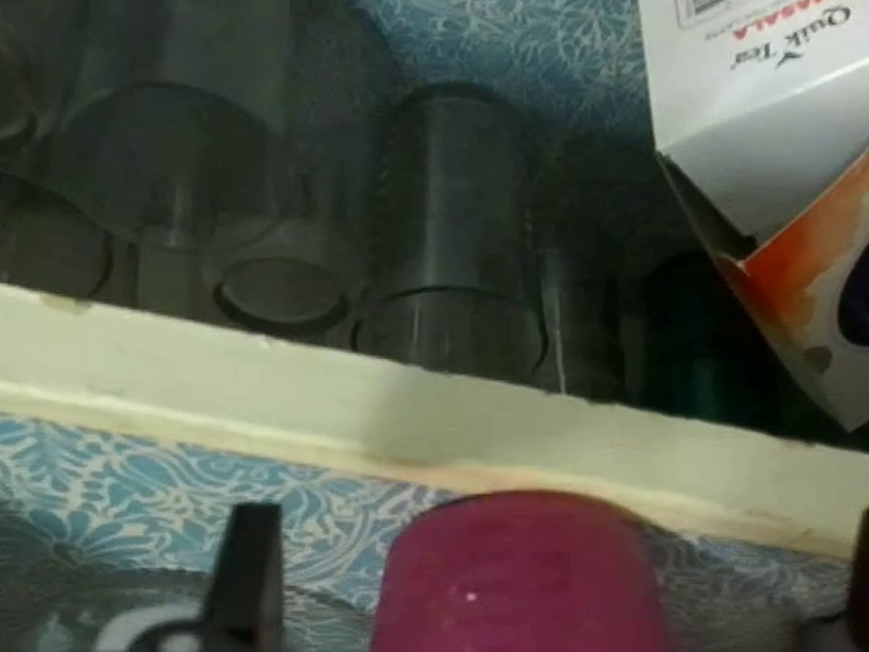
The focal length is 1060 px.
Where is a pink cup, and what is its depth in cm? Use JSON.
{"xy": [527, 628], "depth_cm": 19.5}
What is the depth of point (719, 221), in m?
0.40
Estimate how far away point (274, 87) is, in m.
0.38
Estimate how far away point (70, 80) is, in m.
0.36
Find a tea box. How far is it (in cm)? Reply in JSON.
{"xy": [801, 61], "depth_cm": 35.1}
